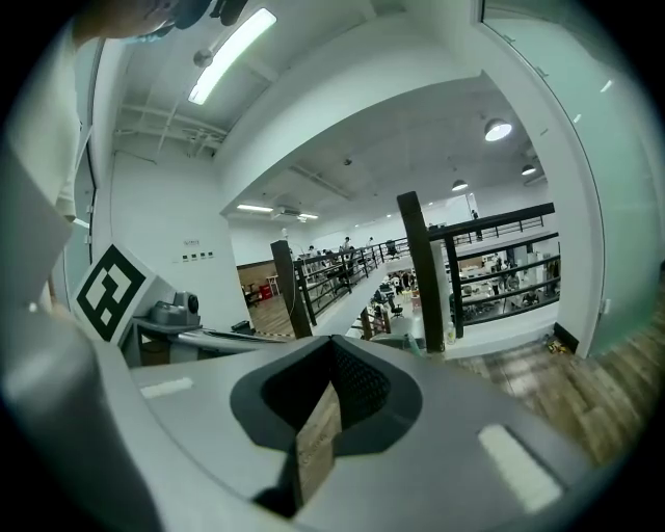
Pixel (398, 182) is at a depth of 5.20 m.
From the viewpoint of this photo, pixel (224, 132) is 1.83 m away.
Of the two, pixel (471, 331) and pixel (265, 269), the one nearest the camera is pixel (471, 331).
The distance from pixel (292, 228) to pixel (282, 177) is 2.96 m.
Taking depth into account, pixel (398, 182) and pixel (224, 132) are 5.44 m apart.
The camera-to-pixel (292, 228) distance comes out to 6.82 m.
